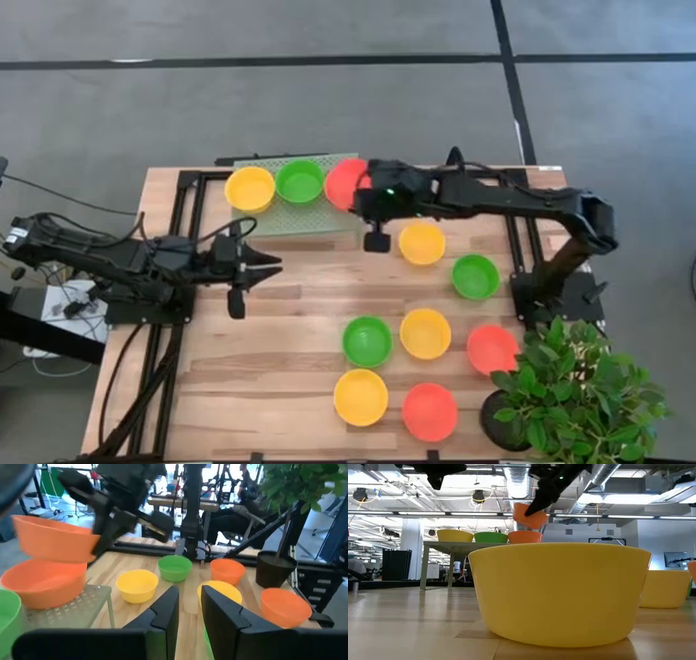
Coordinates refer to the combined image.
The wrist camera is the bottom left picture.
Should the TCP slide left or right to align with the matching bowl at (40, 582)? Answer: left
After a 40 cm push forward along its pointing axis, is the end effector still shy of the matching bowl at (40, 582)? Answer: no
